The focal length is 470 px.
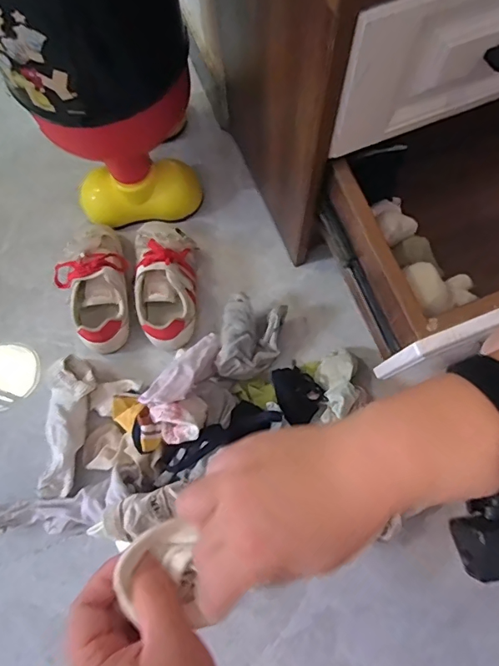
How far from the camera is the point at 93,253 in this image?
69.2 cm

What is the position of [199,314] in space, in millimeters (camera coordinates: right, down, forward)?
(-76, -29, 716)

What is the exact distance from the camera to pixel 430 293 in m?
0.532

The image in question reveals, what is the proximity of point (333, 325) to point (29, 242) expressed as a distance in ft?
1.720

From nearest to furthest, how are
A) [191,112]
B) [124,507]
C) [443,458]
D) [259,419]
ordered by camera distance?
[443,458], [124,507], [259,419], [191,112]

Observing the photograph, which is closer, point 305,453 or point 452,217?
point 305,453

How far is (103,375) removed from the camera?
2.267 ft

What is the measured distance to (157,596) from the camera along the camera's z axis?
0.271m

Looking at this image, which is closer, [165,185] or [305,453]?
[305,453]

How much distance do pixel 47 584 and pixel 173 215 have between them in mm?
559

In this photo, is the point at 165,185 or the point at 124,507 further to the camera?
the point at 165,185

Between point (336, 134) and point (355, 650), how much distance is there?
61.1 cm

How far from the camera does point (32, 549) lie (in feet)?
2.044

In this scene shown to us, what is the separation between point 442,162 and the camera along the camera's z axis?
659mm

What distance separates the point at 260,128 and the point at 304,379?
356mm

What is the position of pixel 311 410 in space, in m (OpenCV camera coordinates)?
(0.089, 0.110, 0.665)

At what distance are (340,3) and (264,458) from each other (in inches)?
12.55

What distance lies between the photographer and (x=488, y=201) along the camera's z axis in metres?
0.672

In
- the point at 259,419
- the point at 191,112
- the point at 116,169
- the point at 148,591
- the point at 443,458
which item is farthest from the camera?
the point at 191,112

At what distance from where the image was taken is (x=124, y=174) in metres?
0.686

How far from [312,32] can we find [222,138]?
0.489 m

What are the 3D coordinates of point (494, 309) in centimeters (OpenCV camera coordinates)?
(25.2, -2.5, 48.1)

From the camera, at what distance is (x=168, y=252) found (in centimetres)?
68.0
